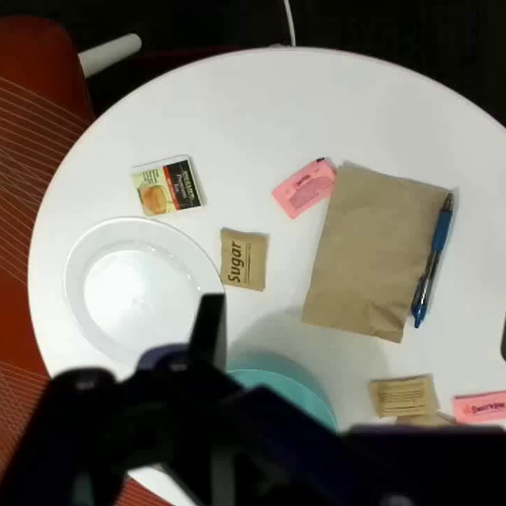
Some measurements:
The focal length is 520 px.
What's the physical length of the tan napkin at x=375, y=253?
6.1 in

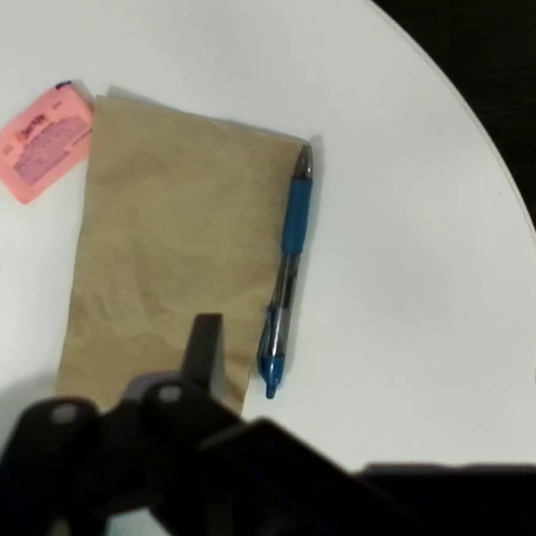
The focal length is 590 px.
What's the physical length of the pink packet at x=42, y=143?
2.4 in

